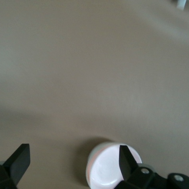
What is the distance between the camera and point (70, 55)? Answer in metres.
about 0.335 metres
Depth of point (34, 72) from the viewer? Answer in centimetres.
about 31.8 centimetres
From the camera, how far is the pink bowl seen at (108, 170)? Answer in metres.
about 0.327 metres
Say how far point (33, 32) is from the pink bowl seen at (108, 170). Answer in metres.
about 0.338 metres
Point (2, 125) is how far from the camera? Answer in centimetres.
about 30.3 centimetres
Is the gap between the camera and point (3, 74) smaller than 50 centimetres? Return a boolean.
true
